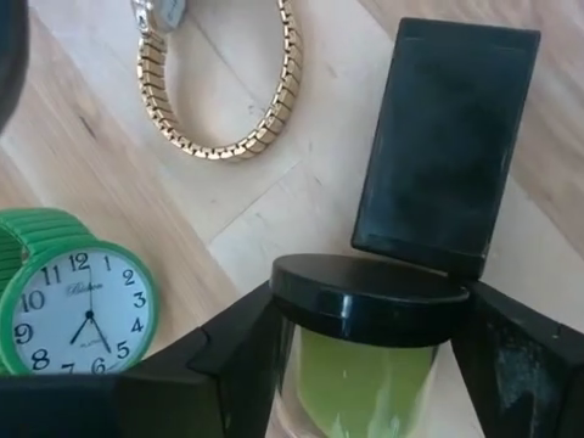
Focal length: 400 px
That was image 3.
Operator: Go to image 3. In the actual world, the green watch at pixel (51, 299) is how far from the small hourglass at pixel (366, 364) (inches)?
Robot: around 3 in
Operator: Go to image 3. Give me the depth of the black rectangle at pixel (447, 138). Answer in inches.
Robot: around 4 in
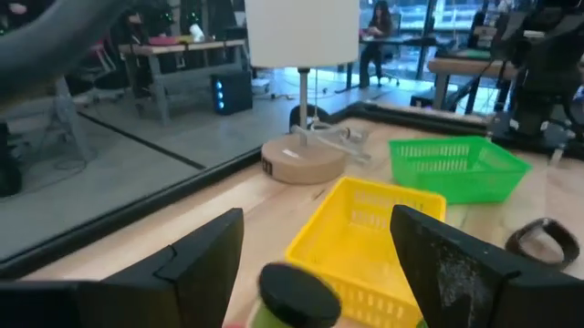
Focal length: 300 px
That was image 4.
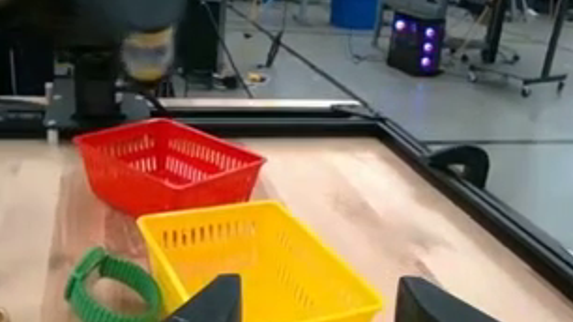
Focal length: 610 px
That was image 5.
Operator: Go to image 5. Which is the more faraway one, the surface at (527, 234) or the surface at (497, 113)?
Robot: the surface at (497, 113)
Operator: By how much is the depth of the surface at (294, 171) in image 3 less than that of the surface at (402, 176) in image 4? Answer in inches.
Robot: 11 in
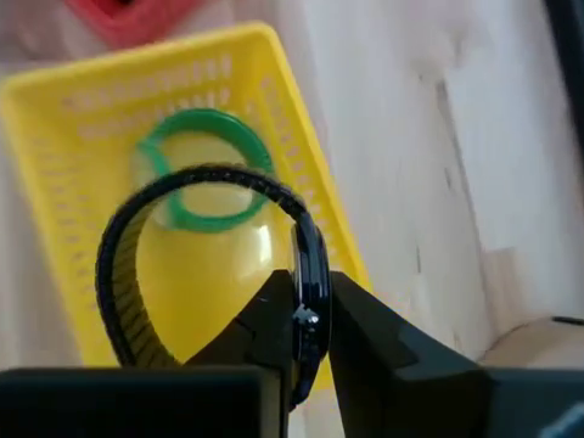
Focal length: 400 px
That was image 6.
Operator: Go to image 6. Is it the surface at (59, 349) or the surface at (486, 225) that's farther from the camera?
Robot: the surface at (486, 225)
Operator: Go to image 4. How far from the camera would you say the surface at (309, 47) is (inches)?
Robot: around 14 in
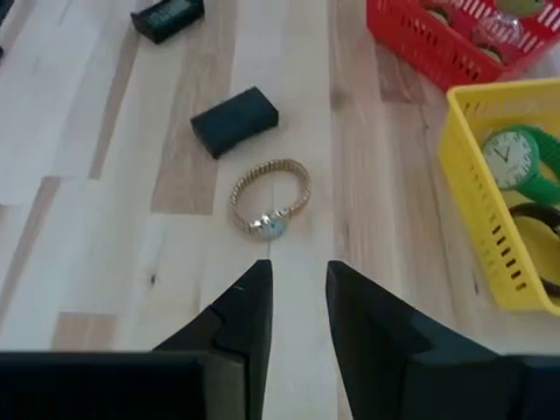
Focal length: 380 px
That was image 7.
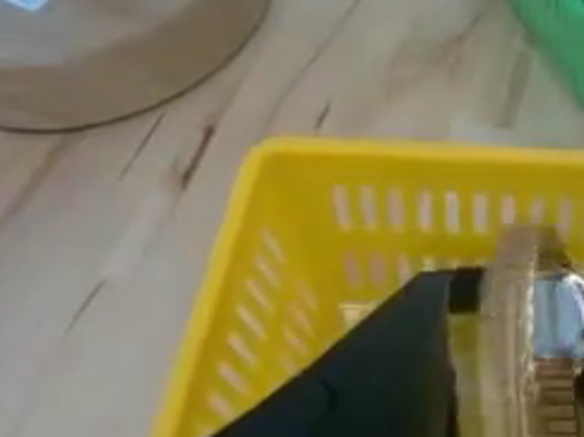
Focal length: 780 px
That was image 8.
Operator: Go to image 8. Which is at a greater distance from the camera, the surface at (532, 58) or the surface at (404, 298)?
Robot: the surface at (532, 58)
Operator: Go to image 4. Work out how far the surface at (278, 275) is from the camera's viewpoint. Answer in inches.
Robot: around 6 in
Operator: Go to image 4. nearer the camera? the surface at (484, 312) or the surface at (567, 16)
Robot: the surface at (484, 312)
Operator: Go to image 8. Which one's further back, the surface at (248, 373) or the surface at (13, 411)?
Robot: the surface at (13, 411)
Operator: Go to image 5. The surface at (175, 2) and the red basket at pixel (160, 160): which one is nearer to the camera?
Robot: the surface at (175, 2)
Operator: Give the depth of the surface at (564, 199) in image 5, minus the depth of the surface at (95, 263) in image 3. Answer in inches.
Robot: 106 in
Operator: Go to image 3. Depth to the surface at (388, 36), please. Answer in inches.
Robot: around 5 in
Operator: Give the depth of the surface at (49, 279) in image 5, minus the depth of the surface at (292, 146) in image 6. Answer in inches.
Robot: 10 in
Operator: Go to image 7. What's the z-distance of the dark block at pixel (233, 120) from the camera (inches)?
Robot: around 11 in
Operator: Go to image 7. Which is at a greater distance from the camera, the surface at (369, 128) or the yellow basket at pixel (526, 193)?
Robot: the surface at (369, 128)
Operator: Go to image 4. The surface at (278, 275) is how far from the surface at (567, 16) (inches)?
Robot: around 19 in
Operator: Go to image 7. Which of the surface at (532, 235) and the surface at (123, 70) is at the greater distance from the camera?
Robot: the surface at (123, 70)
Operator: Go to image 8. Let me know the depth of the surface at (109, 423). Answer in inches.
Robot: around 9 in
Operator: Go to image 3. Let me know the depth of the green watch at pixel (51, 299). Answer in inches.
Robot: around 4 in
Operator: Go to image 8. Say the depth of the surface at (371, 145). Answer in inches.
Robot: around 7 in
